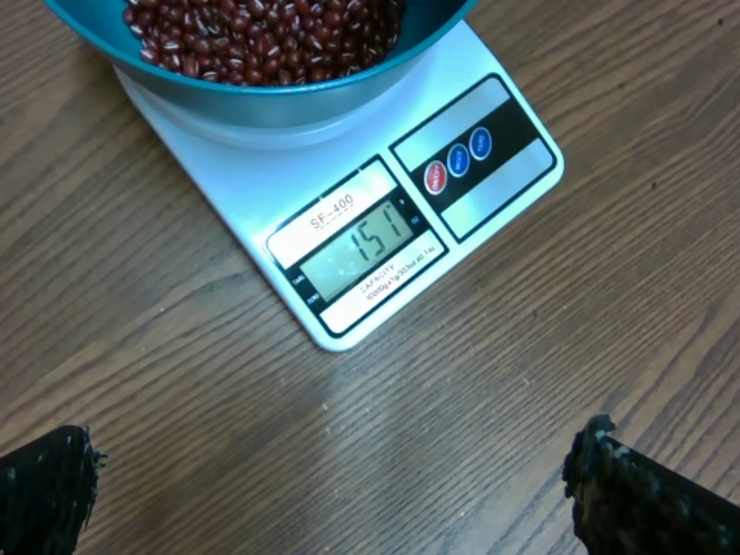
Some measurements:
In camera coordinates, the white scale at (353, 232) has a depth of 22.6 cm.
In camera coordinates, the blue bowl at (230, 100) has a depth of 14.9 cm.
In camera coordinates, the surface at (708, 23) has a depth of 29.7 cm.
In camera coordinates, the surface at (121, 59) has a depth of 13.6 cm.
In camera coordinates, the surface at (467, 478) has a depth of 23.5 cm.
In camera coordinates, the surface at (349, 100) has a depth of 17.1 cm.
